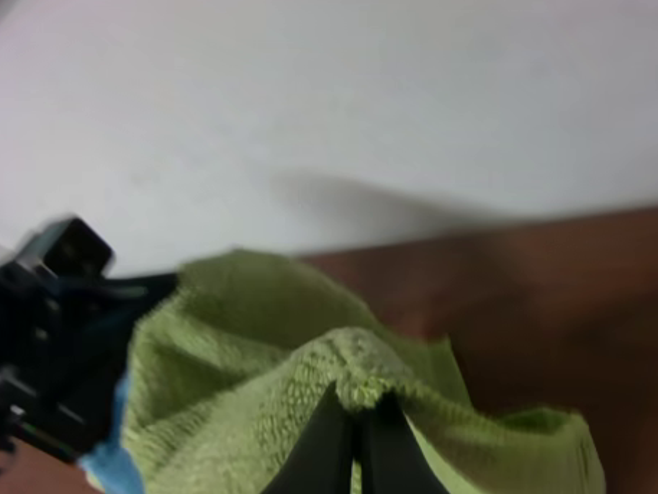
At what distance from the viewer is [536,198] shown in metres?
0.391

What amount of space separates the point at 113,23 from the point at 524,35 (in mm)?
350

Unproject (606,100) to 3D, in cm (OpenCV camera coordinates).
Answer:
(19.1, -10.1, 30.8)

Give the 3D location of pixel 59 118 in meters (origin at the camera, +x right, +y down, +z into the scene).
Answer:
(-0.323, -0.155, 0.576)

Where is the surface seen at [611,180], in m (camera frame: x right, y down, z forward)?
(0.221, -0.052, 0.352)

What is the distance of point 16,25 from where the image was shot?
1.546 ft

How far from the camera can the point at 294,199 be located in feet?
1.738

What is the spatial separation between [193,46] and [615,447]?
0.437m

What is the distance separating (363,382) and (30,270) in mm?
262

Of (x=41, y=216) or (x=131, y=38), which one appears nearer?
(x=131, y=38)

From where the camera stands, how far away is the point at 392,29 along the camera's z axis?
12.94 inches

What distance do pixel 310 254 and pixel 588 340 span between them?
0.329 m

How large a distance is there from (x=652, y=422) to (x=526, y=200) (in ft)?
0.645

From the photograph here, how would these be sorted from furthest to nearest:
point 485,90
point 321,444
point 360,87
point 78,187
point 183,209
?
point 78,187
point 183,209
point 360,87
point 485,90
point 321,444

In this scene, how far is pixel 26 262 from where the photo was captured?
0.284m

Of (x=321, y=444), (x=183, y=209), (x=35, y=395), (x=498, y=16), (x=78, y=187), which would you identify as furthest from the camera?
(x=78, y=187)

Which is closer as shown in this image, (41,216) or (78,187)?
(78,187)

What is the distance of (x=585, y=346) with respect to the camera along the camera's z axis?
0.314m

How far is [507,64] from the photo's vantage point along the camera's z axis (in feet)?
1.033

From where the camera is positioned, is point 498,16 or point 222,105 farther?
point 222,105

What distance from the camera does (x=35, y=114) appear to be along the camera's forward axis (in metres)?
0.587

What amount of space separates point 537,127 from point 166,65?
1.093ft

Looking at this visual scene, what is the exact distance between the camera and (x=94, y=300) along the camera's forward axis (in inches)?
10.02
